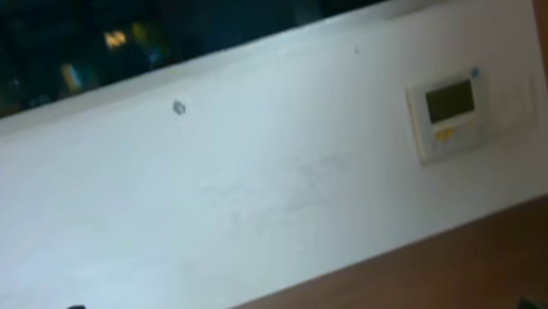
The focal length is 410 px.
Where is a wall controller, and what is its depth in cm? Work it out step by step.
Pixel: (455, 118)
Edges: (463, 73), (483, 142)
Size in pixels = √((483 − 463)² + (142 − 73)²) = 72 px
Actual size ≈ 11.9 cm
Depth = focal length × actual size / size in pixels = 410 × 11.9 / 72 = 67.8 cm
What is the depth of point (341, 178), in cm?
65.4
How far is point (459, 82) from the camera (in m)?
0.635
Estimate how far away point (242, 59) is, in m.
0.586
